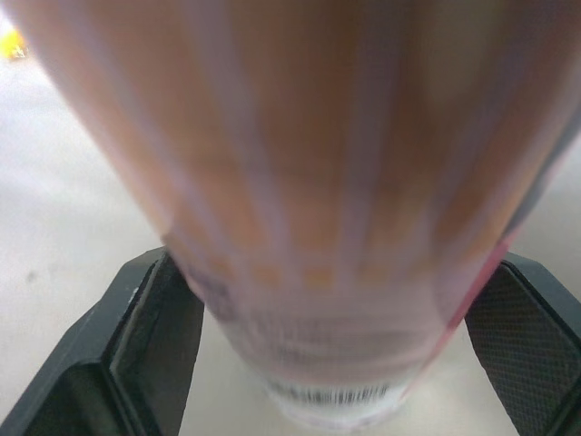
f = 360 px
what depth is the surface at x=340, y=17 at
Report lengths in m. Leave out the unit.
0.048

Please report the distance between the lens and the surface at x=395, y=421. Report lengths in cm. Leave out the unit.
8.2

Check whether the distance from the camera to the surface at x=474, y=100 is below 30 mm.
Nope.

